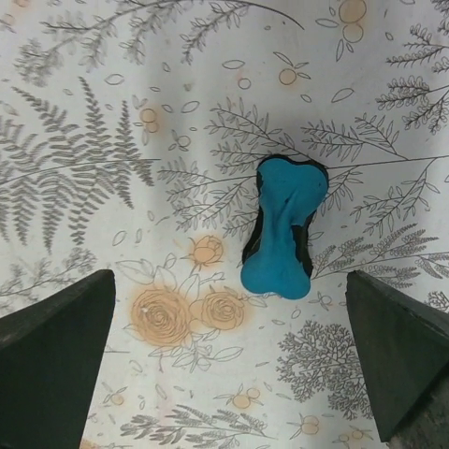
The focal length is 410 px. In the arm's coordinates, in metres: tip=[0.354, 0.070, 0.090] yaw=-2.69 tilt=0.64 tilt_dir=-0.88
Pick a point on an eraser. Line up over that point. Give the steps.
Eraser: at (285, 229)
Going straight down, the gripper lands at: (256, 223)
Gap right in the image ≈ 0.017 m
Gap up in the image ≈ 0.002 m
Image right, in the arm's axes = (cos(yaw), sin(yaw)) = (cos(-2.69), sin(-2.69)) = (-0.900, -0.436)
Image up, in the arm's axes = (-sin(yaw), cos(yaw)) = (0.436, -0.900)
Move = gap right · image right + gap up · image up = 0.017 · (-0.900, -0.436) + 0.002 · (0.436, -0.900) = (-0.014, -0.009) m
Target = tip + move = (0.354, 0.070) + (-0.014, -0.009) = (0.340, 0.061) m
Distance to move = √((-0.014)² + (-0.009)²) = 0.017 m
Lined up to begin with (within 0.02 m)? 0.017 < 0.02, so yes
